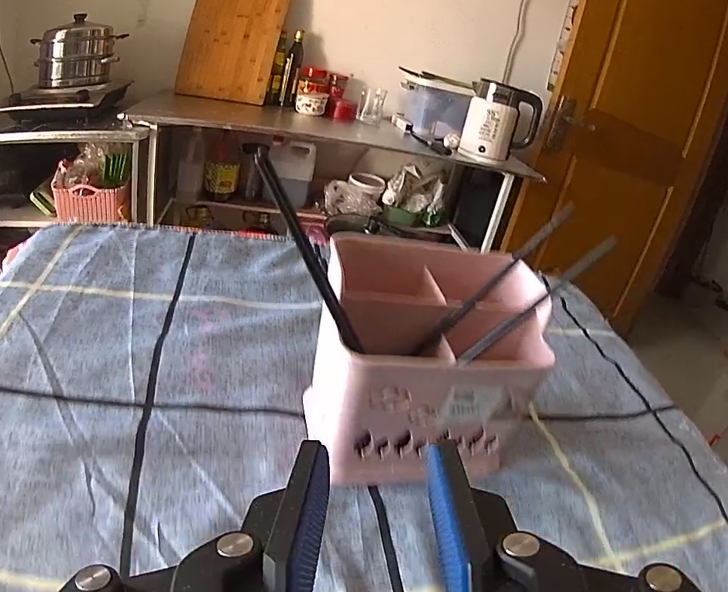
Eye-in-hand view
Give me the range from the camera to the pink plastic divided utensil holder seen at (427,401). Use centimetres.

28.9 cm.

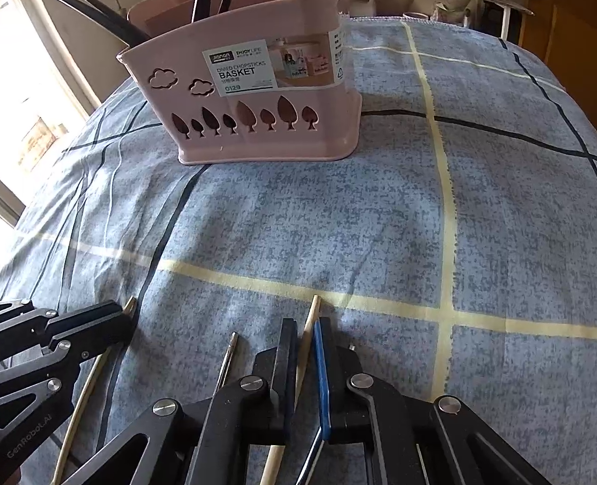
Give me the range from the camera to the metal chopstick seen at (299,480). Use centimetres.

8.9 cm.

